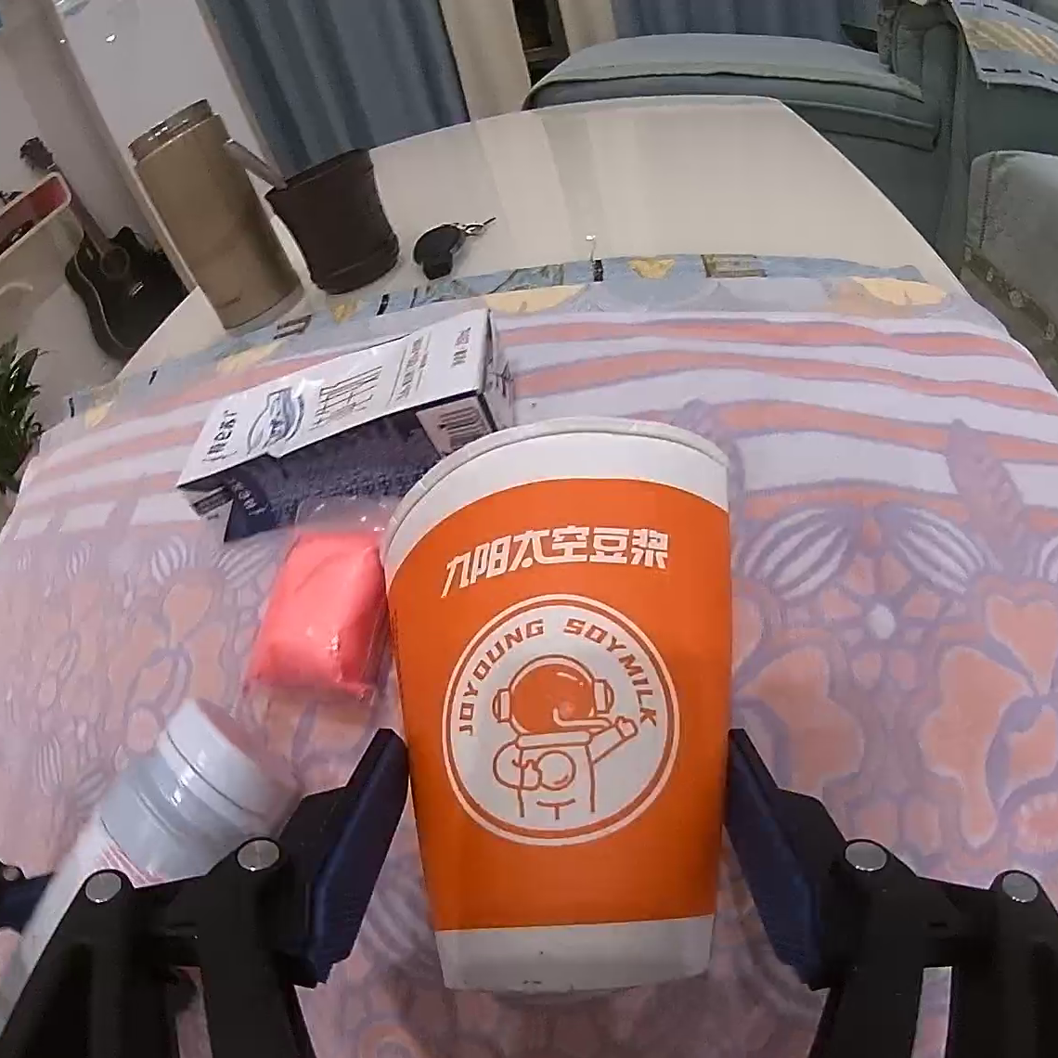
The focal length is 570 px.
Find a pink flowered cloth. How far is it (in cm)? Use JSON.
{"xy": [956, 667], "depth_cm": 12.7}
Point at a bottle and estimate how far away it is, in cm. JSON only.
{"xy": [208, 789], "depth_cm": 10.8}
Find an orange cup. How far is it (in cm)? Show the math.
Position in the image: (559, 563)
Edge pixels: (403, 711), (728, 699)
Size in pixels = sqrt((728 - 403)^2 + (711 - 699)^2) = 325 px
Real size: about 6.6 cm
Depth = focal length * real size / size in pixels = 570 * 6.6 / 325 = 11.6 cm
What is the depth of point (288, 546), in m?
0.20
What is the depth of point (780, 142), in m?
0.40
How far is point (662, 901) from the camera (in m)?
0.09
